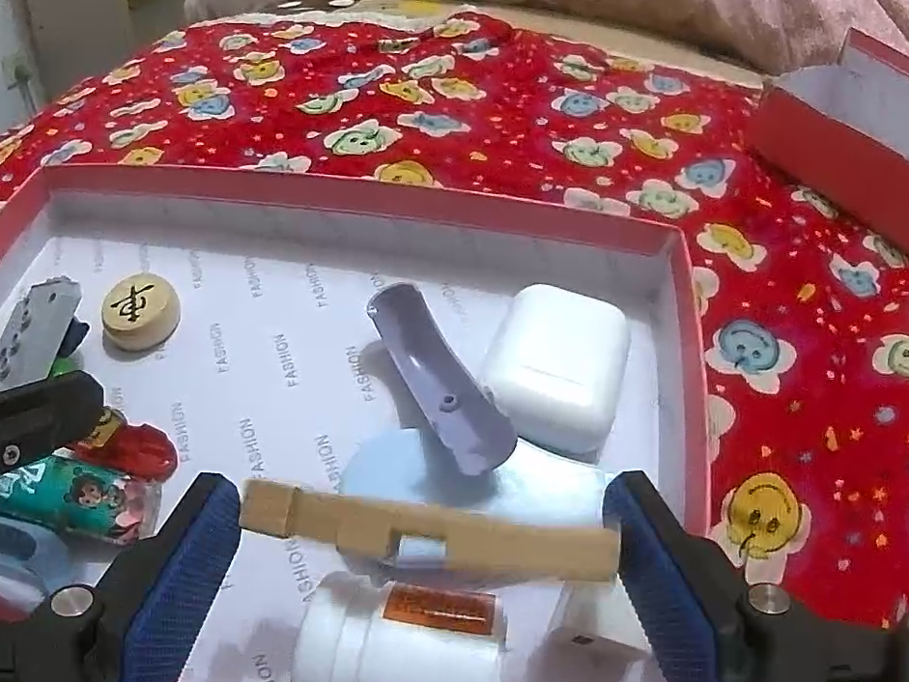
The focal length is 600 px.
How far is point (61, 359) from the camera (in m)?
0.184
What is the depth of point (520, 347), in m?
0.178
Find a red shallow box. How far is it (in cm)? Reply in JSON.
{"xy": [812, 121], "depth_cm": 28.1}
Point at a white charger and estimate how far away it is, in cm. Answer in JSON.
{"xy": [555, 360], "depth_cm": 17.4}
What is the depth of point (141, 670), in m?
0.065
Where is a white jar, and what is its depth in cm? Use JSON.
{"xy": [400, 666], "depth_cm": 10.6}
